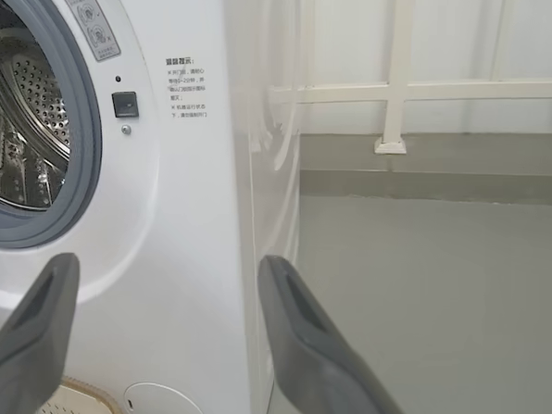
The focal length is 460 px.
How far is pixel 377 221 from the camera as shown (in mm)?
1120

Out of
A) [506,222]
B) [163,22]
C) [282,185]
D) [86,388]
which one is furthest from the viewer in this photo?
[506,222]

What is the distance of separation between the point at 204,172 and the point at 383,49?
39.36 inches

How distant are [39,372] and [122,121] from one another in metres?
0.343

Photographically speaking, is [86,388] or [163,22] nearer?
[163,22]

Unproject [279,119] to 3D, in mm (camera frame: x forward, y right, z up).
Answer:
(583, 1, 107)

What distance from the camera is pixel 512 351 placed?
0.774 m

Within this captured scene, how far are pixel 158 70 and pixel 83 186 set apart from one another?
0.150m

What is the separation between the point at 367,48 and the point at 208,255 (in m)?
0.993

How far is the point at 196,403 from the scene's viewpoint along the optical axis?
0.521m

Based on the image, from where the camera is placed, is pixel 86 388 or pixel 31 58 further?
pixel 31 58

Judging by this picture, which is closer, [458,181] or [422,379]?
[422,379]

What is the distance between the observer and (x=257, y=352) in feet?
1.666

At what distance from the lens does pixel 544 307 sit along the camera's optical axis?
34.04 inches

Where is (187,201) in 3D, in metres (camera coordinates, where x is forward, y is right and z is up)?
(0.392, -0.076, 0.005)

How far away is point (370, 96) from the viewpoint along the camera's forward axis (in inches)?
49.58

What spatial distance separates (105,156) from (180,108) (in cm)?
10.1

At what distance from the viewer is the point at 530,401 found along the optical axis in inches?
27.23

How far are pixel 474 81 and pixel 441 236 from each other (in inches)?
16.24

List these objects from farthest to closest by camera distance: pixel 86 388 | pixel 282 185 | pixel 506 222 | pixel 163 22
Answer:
1. pixel 506 222
2. pixel 282 185
3. pixel 86 388
4. pixel 163 22

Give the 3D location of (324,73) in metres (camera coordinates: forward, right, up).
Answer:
(1.307, 0.119, 0.355)

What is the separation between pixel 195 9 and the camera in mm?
321

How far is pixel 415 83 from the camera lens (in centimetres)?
124.4
